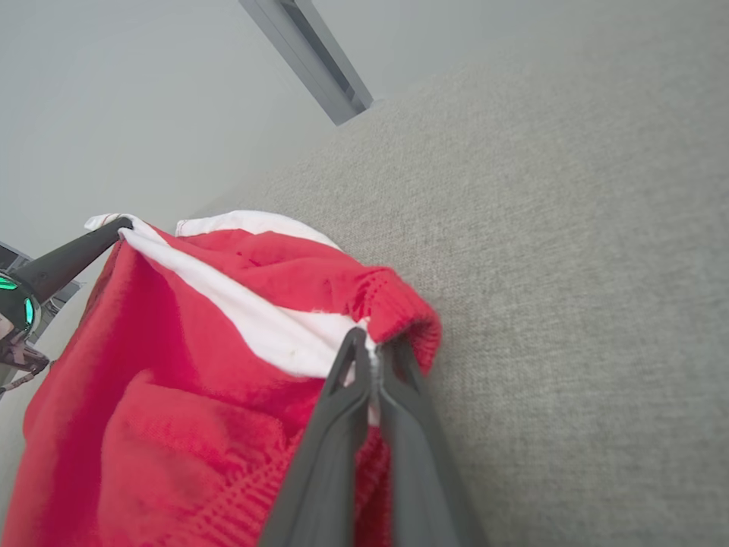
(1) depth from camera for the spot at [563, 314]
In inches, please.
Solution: 3.7 in.
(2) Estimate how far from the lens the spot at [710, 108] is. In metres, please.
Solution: 0.103 m.
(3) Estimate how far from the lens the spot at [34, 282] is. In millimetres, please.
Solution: 235 mm.
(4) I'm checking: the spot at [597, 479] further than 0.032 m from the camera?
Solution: Yep.
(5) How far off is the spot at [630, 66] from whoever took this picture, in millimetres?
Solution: 131 mm.
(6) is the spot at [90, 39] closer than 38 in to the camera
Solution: Yep.
